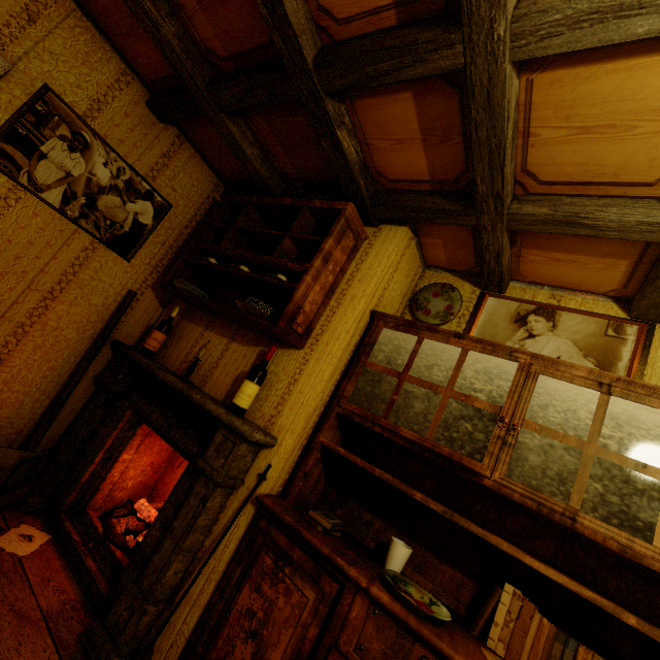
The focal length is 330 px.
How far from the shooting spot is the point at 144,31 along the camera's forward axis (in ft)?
6.51

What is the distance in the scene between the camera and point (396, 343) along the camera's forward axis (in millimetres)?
1976

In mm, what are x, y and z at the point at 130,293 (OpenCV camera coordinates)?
(-1611, -296, 2664)

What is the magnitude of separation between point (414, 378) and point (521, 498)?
701 millimetres

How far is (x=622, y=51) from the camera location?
3.59ft

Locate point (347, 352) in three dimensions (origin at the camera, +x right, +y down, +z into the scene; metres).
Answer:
(0.11, 0.14, 2.06)

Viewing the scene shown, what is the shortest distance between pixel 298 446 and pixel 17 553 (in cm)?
169

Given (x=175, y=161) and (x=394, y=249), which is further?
(x=175, y=161)

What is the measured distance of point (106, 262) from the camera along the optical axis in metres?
2.51

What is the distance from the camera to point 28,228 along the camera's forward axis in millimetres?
2111

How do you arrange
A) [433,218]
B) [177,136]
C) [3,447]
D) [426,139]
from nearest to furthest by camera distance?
1. [426,139]
2. [433,218]
3. [3,447]
4. [177,136]

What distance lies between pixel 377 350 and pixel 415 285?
0.92 m

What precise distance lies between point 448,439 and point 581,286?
55.1 inches

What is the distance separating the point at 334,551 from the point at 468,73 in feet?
6.73

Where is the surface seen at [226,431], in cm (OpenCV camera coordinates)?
(-58, 57, 185)

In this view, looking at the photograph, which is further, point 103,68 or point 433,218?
point 103,68

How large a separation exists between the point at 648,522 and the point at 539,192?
1484mm

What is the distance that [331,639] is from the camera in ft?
4.38

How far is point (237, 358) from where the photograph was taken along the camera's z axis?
2.31 meters

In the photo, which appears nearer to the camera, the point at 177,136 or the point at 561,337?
the point at 561,337

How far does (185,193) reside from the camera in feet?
9.29

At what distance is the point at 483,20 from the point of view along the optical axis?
1.10m

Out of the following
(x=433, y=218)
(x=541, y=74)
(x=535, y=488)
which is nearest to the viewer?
(x=541, y=74)
